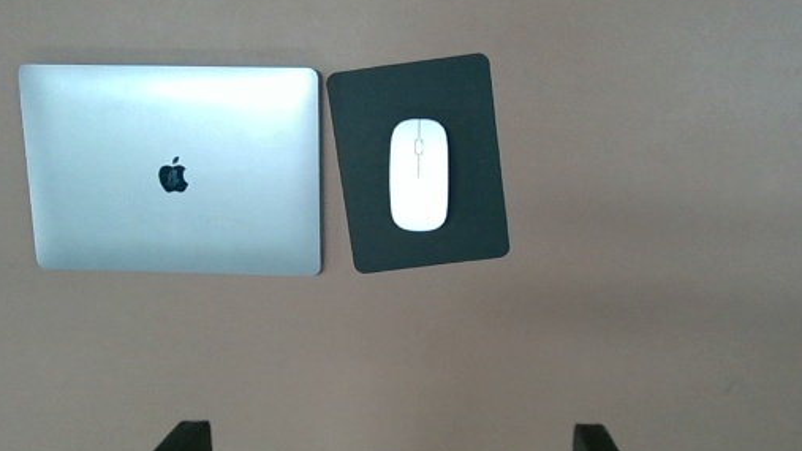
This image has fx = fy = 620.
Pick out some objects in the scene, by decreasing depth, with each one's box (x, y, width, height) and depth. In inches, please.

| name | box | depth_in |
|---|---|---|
| silver laptop | [19, 65, 302, 210] | 24.7 |
| black mouse pad | [327, 54, 182, 220] | 24.5 |
| white computer mouse | [389, 119, 60, 114] | 24.0 |

